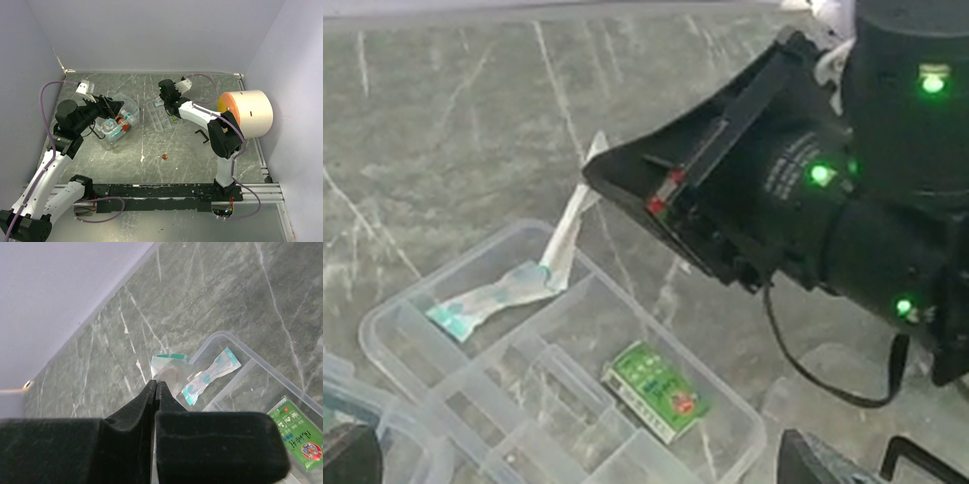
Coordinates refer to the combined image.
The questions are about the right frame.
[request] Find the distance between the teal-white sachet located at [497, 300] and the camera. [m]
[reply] 0.568
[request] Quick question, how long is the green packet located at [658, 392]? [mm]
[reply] 63
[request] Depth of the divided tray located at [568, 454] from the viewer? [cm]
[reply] 52.6
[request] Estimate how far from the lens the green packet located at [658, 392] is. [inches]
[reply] 22.5
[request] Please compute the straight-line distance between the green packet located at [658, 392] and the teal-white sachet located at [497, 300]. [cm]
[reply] 11.4
